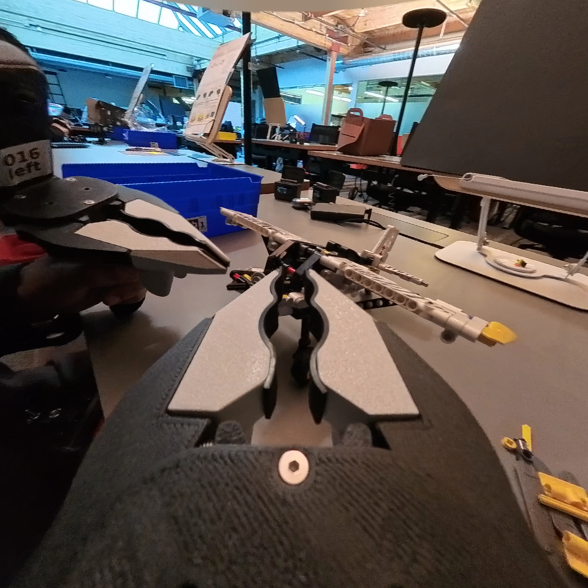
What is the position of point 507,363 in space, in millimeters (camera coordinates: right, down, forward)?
(215, 70, 253)

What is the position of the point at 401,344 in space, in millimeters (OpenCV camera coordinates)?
(36, 17, 84)

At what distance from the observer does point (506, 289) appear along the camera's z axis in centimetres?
38.8

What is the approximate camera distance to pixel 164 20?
183.72 inches

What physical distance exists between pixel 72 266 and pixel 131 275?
0.04m

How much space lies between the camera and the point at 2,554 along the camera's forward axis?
0.434 ft

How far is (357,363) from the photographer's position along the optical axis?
0.08 metres

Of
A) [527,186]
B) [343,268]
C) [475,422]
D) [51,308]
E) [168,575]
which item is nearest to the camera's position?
[168,575]

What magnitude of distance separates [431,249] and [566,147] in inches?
8.88

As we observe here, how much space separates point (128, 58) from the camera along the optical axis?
4651 millimetres

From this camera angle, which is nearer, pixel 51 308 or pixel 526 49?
pixel 51 308

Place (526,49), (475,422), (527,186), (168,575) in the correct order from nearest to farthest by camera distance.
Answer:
(168,575) → (475,422) → (527,186) → (526,49)

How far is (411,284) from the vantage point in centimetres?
38.2

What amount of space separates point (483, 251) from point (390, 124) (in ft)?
7.27

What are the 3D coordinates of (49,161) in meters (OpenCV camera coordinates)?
(-0.189, -0.102, 0.196)

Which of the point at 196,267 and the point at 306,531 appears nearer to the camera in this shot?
the point at 306,531

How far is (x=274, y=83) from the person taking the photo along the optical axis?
7.853ft

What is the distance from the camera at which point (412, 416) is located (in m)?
0.06

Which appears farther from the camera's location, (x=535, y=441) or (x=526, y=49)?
(x=526, y=49)

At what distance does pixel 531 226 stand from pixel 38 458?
2.35m

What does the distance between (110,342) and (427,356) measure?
0.31 meters

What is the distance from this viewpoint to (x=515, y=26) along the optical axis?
0.38 metres

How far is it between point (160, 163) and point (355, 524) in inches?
25.82
